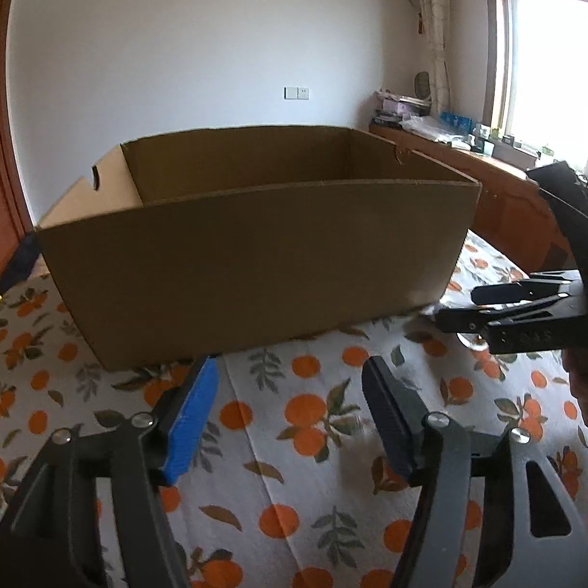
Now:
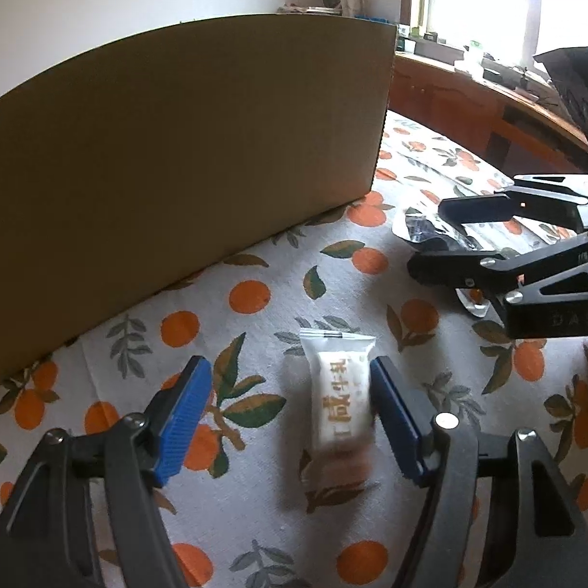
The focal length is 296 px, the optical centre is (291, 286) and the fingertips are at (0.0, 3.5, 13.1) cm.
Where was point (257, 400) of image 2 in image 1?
[353, 419]
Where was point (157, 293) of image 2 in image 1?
[289, 340]
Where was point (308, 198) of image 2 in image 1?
[399, 297]
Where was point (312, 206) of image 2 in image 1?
[401, 303]
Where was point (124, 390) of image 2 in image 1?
[260, 398]
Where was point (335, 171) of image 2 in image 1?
[423, 282]
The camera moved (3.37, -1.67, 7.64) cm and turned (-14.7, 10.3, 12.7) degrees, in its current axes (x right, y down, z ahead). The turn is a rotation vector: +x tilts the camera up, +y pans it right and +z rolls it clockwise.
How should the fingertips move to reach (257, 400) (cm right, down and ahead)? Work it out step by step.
In image 1: (353, 419)
Lens distortion: too large to triangulate
Depth ≈ 11.6 cm
Right of the camera ≈ -1.4 cm
Down from the camera ≈ 4.7 cm
Offset = (right, down, depth) − fingertips = (-1.4, 4.7, 11.6) − (0.0, 3.5, 13.1) = (-1.4, 1.2, -1.5) cm
Between the fingers? yes
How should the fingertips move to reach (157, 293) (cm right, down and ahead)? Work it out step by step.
In image 1: (289, 340)
Lens distortion: too large to triangulate
Depth ≈ 14.8 cm
Right of the camera ≈ -7.3 cm
Down from the camera ≈ 0.4 cm
Offset = (right, down, depth) − fingertips = (-7.3, 0.4, 14.8) − (0.0, 3.5, 13.1) = (-7.3, -3.1, 1.7) cm
Between the fingers? no
